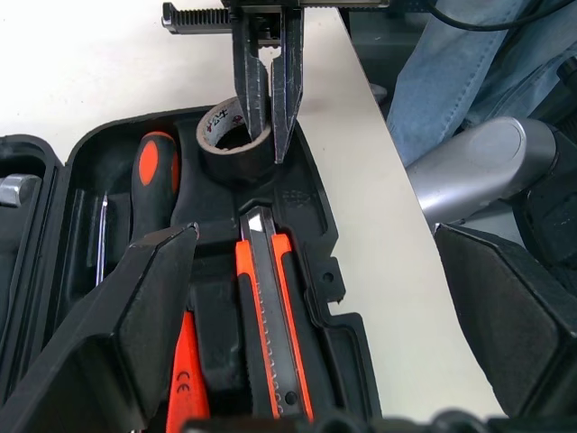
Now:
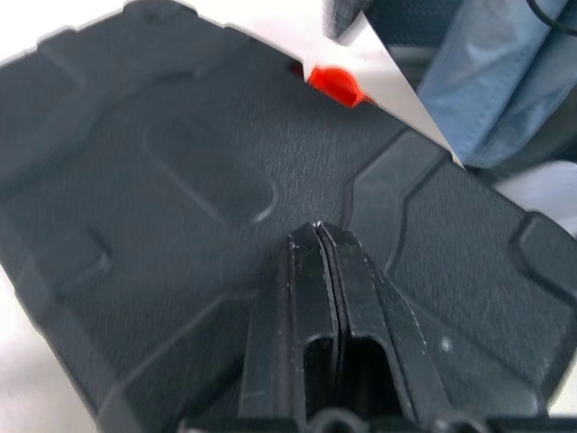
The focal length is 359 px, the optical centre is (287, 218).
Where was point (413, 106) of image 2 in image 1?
[348, 70]
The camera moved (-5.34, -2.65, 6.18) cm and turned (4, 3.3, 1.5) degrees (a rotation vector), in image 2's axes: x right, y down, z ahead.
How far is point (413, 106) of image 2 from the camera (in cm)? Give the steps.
In image 1: (348, 70)
Lens distortion: small
With the camera's turn undone = (348, 70) rotated by (-4, -3.3, -1.5) degrees = (322, 98)
Disparity in x = 322 − 413 = -91 px
Pixels from centre = 322 − 287 = 35 px
Depth = (focal length × move right − pixels from centre × move ahead) ÷ disparity = (359 × (-5.34) − 35 × 6.18) ÷ (-91) = (-1917.06 − 216.3) ÷ (-91) = -2133.36 ÷ (-91) = 23.4 cm
